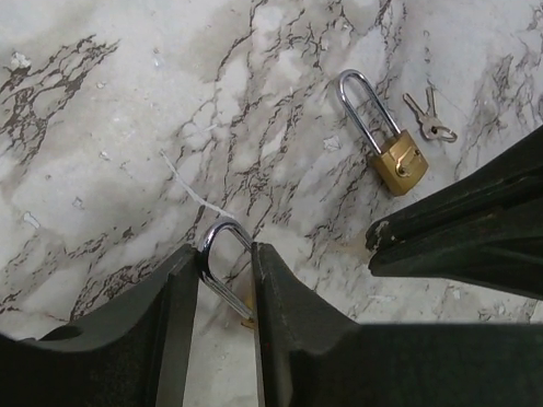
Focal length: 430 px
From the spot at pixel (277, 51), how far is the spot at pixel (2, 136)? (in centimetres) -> 13.2 cm
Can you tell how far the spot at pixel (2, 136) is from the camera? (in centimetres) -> 14.5 cm
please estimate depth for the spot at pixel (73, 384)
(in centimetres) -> 4.7 cm
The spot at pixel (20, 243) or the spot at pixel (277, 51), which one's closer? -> the spot at pixel (20, 243)
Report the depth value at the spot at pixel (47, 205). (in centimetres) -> 15.0 cm
